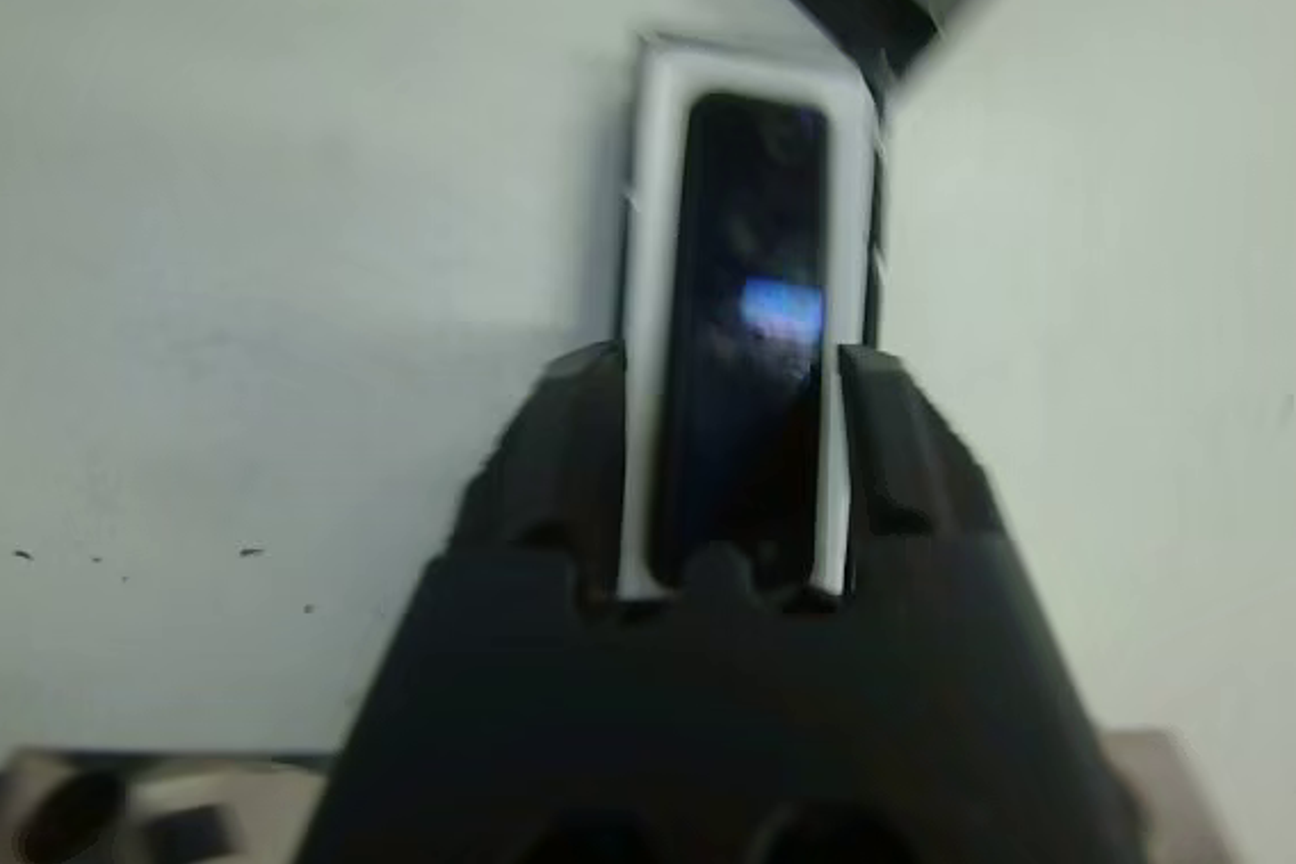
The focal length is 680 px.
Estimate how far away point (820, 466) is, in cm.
11.8
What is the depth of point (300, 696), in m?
0.123
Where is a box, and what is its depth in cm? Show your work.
Pixel: (658, 199)
Edges: (614, 317), (869, 333)
Apparent size = √((869 - 614)² + (333 - 317)²) = 256 px
True size ≈ 4.7 cm
Depth = focal length · true size / apparent size = 680 · 4.7 / 256 = 12.5 cm
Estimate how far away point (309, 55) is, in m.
0.129
